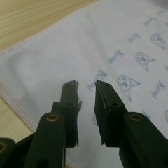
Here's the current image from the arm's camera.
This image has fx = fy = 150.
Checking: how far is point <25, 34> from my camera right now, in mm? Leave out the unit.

166

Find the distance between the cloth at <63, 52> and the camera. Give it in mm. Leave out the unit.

161

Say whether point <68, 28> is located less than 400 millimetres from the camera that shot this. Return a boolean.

True

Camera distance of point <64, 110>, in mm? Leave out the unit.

77

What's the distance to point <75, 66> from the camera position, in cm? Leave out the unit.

15.6

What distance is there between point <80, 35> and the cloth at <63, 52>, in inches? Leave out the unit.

1.4

